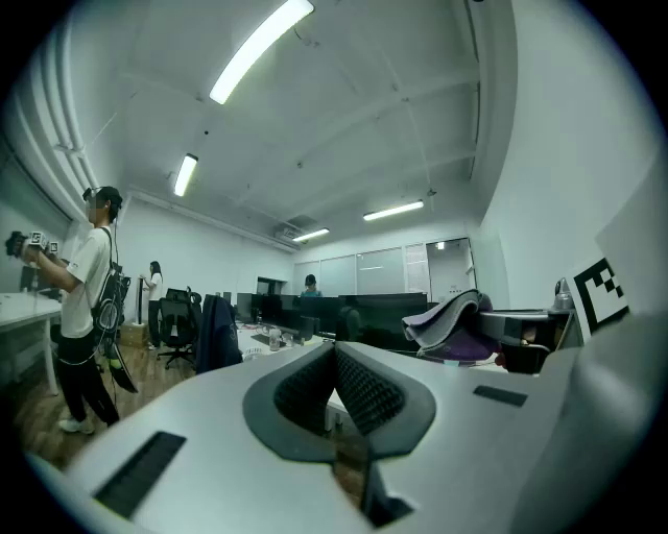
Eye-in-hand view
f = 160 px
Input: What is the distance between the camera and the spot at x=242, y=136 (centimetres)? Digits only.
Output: 194.2
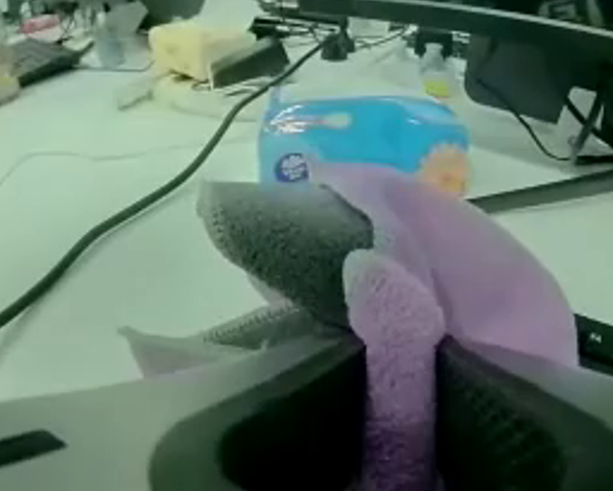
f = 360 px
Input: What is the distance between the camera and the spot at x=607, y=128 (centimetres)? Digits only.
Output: 24.9
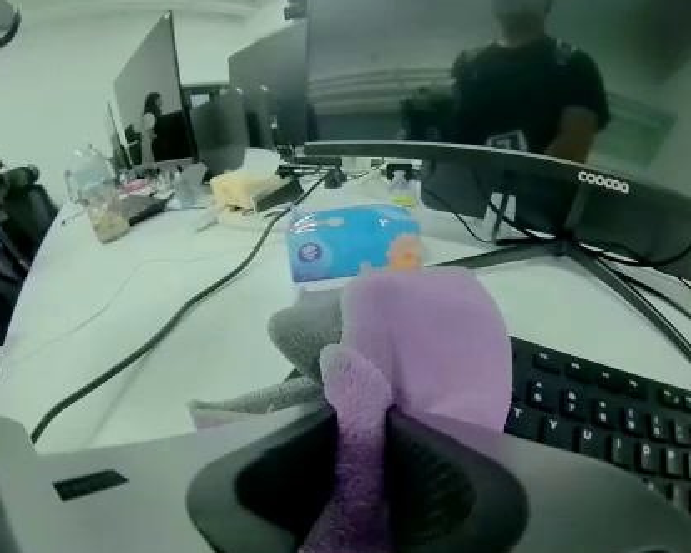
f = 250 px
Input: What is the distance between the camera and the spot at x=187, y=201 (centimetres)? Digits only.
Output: 59.7
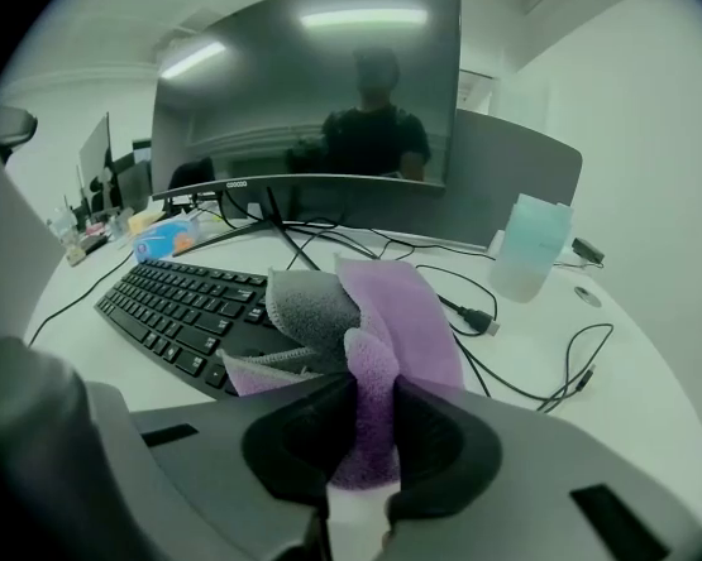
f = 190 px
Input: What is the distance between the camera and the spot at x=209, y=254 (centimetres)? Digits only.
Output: 32.7
